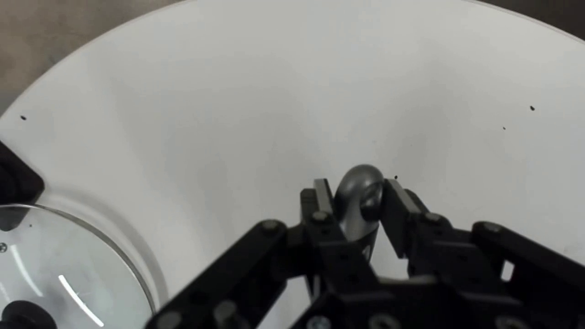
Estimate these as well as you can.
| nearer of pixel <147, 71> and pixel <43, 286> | pixel <147, 71> |
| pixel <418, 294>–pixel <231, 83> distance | 9 inches |
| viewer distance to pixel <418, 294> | 4 inches |
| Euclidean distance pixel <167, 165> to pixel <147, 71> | 3 inches |
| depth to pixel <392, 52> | 10 inches |
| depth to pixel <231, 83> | 11 inches |
